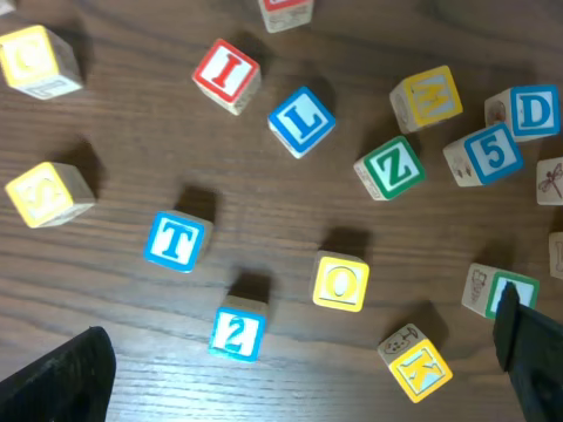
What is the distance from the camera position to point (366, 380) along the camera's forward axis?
26.1 cm

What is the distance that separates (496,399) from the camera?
0.262 meters

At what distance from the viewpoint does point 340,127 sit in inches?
10.08

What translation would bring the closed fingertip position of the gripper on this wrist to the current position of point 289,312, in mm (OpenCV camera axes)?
(2, 34, 164)

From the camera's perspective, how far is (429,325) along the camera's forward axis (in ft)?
0.852

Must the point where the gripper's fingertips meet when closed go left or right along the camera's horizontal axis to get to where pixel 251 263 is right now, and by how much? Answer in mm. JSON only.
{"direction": "left", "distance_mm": 23}

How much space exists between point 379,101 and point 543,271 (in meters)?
0.166

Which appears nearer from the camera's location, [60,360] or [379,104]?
[60,360]

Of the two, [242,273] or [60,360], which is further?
[242,273]

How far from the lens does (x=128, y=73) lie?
0.254 m

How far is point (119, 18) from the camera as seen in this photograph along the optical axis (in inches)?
9.96

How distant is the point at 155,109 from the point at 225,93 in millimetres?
59

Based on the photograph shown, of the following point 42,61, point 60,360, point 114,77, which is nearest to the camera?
point 60,360

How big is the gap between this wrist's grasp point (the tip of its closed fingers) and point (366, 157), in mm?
155

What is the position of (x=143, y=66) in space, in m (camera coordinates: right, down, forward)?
(-0.091, -0.096, 0.254)

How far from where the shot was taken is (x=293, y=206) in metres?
0.257

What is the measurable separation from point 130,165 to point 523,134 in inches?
9.90

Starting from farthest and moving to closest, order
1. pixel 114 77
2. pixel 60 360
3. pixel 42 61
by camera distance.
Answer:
1. pixel 114 77
2. pixel 42 61
3. pixel 60 360

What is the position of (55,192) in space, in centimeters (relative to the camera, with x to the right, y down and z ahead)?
(-13.2, -1.1, 22.6)

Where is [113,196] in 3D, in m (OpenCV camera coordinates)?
(-0.112, -0.010, 0.256)

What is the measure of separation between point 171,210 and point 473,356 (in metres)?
0.231

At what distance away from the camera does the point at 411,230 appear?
10.16 inches

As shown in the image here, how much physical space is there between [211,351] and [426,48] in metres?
0.242

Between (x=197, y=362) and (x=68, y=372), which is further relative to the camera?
(x=197, y=362)

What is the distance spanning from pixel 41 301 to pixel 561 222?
361 millimetres

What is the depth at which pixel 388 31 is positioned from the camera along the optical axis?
255 mm

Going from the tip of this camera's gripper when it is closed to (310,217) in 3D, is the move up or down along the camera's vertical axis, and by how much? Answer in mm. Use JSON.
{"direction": "up", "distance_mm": 30}
